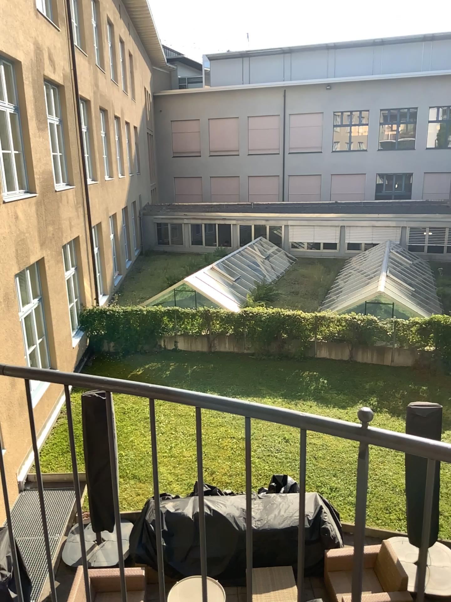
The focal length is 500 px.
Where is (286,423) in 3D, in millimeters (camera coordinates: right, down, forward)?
(128, 264, 1064)

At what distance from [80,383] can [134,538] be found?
440mm

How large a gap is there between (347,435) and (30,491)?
0.99 m

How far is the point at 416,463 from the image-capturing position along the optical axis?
3.09ft

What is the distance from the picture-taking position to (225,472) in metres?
1.22

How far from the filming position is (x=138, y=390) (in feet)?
4.01

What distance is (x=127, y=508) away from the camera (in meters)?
1.35

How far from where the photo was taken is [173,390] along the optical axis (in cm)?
118

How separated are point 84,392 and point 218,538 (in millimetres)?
494

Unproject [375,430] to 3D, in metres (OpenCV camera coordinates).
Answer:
(0.29, 0.26, 0.98)

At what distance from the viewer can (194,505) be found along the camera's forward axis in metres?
1.25

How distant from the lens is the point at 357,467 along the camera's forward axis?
3.35ft

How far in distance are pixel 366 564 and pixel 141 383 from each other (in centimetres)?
66

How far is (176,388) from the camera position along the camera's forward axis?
1.21m

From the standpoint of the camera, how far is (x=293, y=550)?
114cm

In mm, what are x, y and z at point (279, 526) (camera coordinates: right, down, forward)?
(123, 528, 1160)
